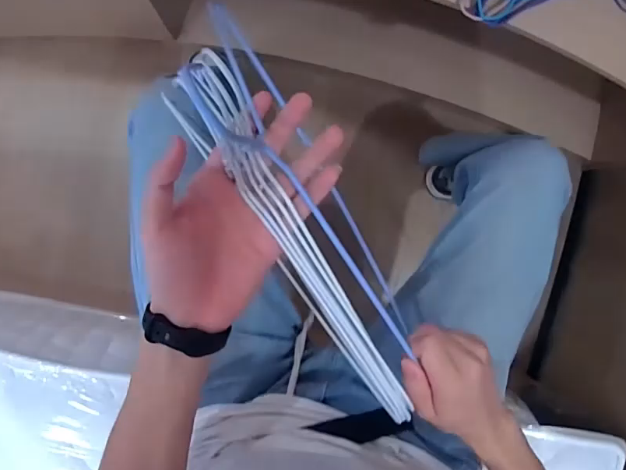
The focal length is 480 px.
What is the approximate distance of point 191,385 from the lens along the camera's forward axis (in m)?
0.319

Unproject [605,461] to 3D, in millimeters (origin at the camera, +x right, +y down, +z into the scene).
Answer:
(445, 323, 568)

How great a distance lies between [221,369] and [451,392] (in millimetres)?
251

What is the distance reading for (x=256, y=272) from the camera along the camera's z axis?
32.7 cm

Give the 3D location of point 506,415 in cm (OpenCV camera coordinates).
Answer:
(17.4, 15.8, 38.4)

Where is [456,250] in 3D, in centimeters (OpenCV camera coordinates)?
(16.0, 1.4, 52.6)

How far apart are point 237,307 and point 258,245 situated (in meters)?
0.044

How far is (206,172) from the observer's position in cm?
31.4

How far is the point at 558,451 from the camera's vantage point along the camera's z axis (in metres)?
0.575

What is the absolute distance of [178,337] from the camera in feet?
0.986

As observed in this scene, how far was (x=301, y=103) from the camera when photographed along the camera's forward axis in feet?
1.064

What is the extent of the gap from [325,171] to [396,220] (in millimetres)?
708

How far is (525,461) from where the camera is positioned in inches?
15.08

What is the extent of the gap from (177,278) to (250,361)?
0.755 ft

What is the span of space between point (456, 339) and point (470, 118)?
74.3 centimetres

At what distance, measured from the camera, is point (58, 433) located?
0.522 metres

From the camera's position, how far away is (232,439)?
0.446 metres
